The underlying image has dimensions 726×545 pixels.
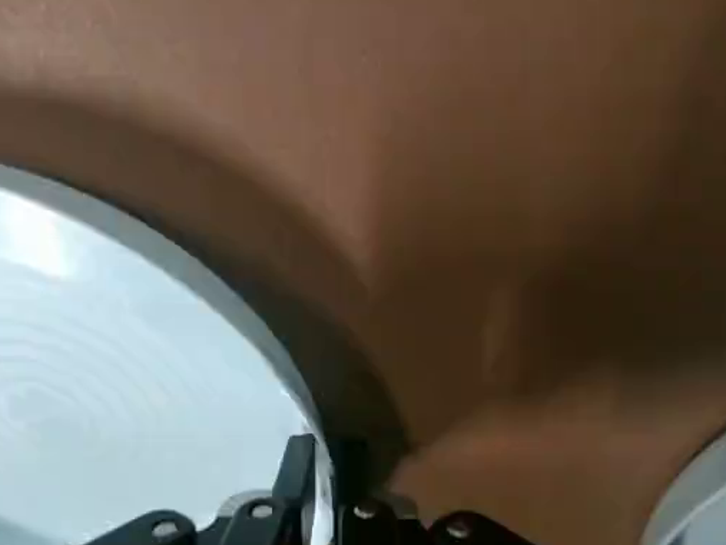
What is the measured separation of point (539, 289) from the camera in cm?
12.2

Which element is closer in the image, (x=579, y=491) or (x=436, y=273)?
(x=436, y=273)

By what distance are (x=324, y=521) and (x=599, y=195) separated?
11.9cm

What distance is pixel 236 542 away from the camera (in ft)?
0.320

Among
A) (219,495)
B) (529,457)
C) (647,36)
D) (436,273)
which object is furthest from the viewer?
(219,495)

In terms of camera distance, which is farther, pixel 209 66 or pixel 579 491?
pixel 579 491

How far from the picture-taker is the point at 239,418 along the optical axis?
155 millimetres

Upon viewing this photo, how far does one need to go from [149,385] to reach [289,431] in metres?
0.041

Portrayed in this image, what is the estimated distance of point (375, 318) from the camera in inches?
5.19

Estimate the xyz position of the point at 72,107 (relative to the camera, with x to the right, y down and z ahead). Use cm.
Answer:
(-5.7, -3.3, 10.8)

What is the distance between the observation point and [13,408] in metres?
0.166

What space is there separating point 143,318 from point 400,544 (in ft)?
0.269

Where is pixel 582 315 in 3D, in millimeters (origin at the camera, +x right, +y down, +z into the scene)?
(49, 10, 125)

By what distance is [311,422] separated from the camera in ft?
0.448

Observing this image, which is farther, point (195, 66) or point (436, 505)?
point (436, 505)

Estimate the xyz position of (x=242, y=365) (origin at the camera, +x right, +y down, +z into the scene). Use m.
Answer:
(-0.031, 0.024, 0.143)

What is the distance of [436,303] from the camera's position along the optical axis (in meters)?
0.128

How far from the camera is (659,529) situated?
14.9 centimetres

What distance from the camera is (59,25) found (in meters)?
0.100

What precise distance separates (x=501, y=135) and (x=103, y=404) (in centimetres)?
13.2

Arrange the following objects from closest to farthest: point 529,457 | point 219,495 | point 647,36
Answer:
point 647,36, point 529,457, point 219,495

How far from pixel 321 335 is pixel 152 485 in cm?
9.1

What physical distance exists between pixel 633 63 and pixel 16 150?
12.1cm
